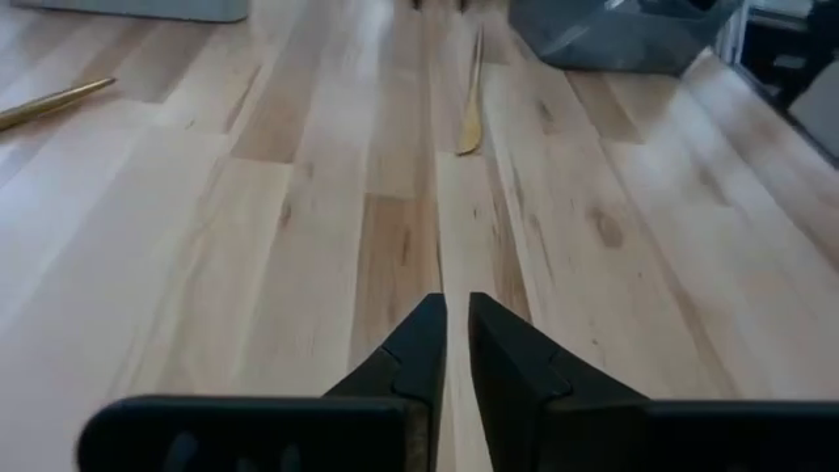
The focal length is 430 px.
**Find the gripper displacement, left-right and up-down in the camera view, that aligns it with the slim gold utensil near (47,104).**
left: 23.4 centimeters, then up: 4.6 centimeters

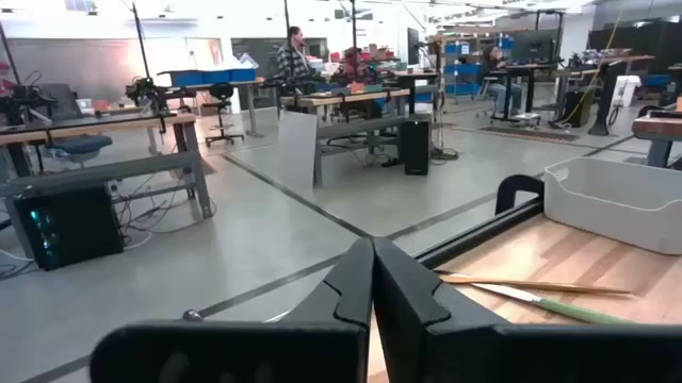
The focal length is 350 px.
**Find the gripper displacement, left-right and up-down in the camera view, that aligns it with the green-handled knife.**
right: 23.0 centimeters, then down: 17.7 centimeters

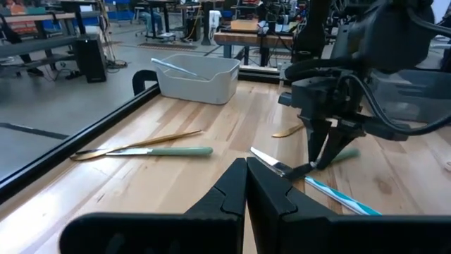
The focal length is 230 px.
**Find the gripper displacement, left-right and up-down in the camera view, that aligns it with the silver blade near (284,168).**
right: 7.7 centimeters, then down: 12.1 centimeters

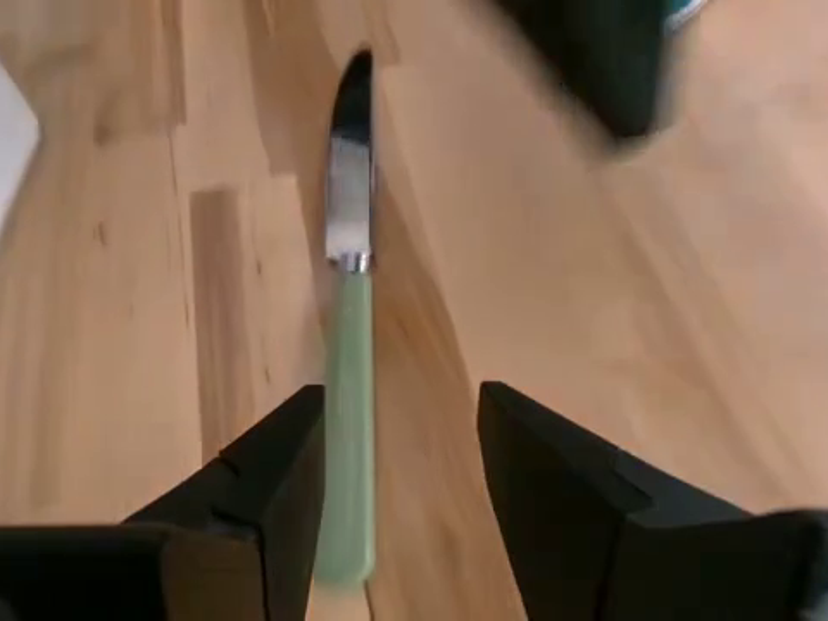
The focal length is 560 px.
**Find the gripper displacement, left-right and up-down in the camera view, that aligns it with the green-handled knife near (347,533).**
left: 1.2 centimeters, then down: 6.2 centimeters

